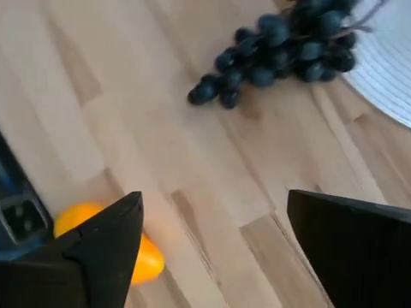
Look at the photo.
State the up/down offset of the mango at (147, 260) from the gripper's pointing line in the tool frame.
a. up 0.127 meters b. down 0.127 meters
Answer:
b.
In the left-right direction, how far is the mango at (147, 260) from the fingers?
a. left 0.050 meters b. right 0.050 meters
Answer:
a.
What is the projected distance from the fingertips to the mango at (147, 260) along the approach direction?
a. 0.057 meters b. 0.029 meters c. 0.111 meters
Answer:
c.
